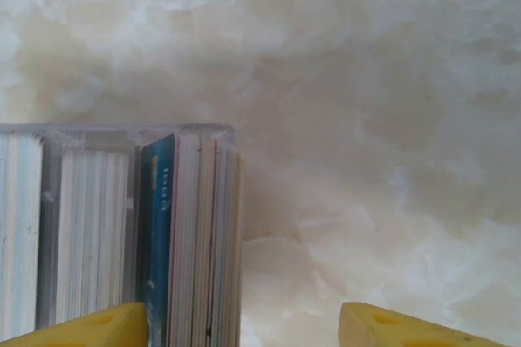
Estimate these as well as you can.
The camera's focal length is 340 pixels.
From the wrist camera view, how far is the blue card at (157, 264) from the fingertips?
approximately 1 in
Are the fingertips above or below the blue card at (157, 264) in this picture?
below
